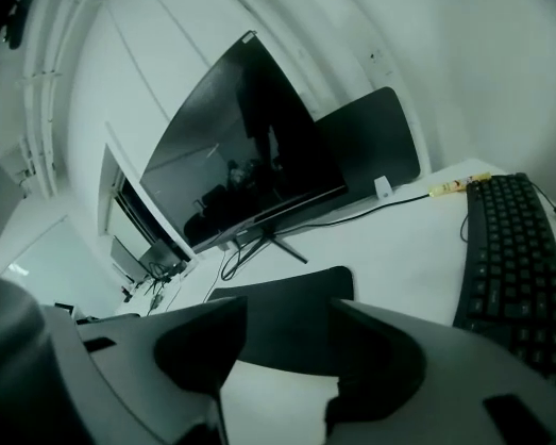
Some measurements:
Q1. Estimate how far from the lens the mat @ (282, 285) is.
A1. 35.2 cm.

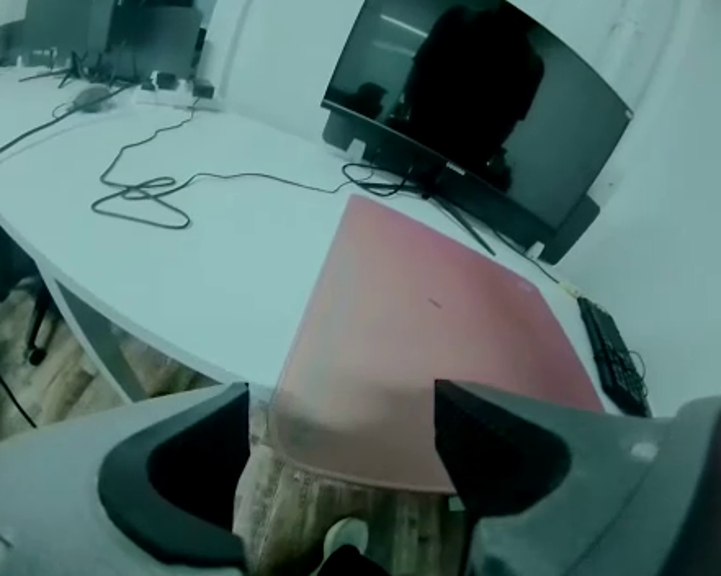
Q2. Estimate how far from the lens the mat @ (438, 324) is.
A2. 24.6 cm.

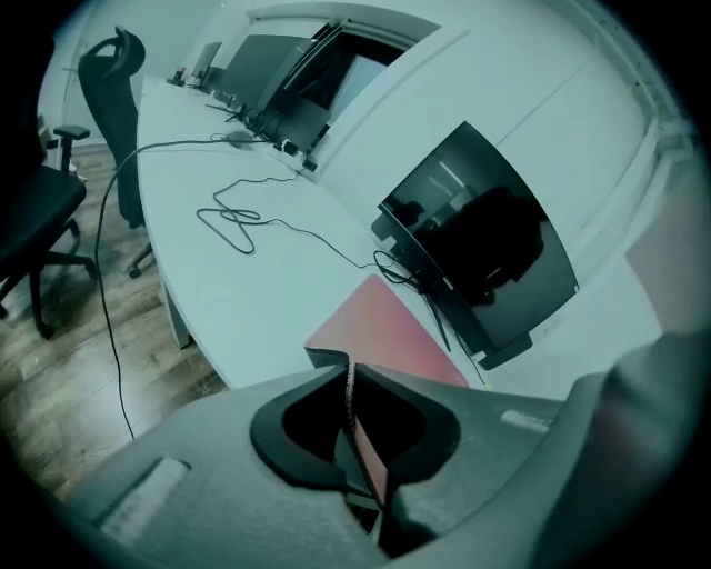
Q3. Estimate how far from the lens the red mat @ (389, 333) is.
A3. 29.4 cm.

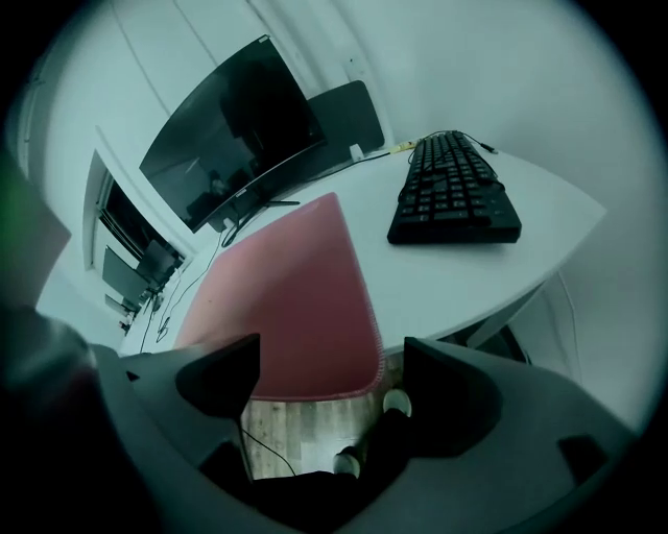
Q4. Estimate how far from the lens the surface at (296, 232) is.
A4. 31.5 cm.

